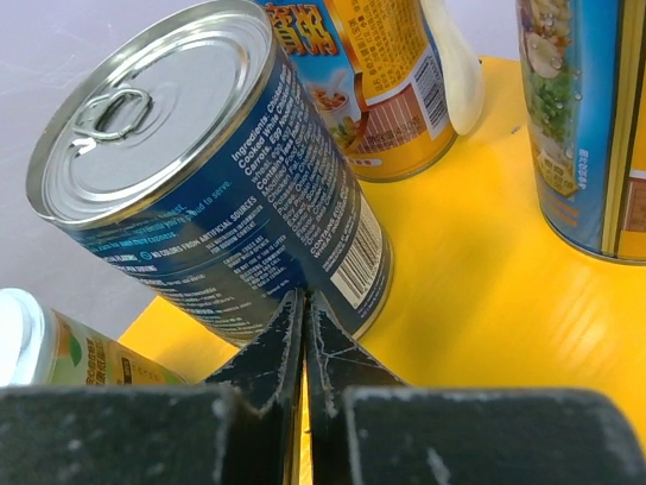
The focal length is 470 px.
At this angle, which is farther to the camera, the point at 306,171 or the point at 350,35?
the point at 350,35

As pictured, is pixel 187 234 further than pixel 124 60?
No

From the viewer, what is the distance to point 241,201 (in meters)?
0.120

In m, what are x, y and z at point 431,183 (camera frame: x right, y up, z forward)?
(0.050, 0.027, 0.215)

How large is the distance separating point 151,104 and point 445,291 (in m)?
0.125

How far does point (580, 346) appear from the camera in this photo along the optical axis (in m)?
0.153

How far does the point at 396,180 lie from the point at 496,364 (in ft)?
0.324

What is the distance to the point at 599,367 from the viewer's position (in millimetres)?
147

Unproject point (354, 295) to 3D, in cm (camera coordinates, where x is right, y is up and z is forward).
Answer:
(1.1, -1.9, 16.9)

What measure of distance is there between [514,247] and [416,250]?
0.128ft

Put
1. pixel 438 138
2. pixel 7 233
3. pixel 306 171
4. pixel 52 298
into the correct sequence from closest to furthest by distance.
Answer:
pixel 306 171 → pixel 438 138 → pixel 7 233 → pixel 52 298

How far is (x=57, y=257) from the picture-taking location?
537mm

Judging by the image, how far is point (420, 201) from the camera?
21.2 cm

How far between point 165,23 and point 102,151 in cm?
5.1

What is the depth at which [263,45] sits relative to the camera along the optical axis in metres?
0.120

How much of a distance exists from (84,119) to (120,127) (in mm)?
19

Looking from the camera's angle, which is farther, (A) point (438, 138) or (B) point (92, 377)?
(A) point (438, 138)

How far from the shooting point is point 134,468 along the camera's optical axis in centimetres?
3.0

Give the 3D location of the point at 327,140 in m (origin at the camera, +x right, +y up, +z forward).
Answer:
(0.001, 0.032, 0.146)

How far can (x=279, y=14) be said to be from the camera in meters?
0.159

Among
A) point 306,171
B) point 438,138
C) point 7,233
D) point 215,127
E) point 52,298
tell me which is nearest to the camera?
point 215,127

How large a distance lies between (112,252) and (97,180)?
19mm

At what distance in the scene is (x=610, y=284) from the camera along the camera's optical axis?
0.160 metres
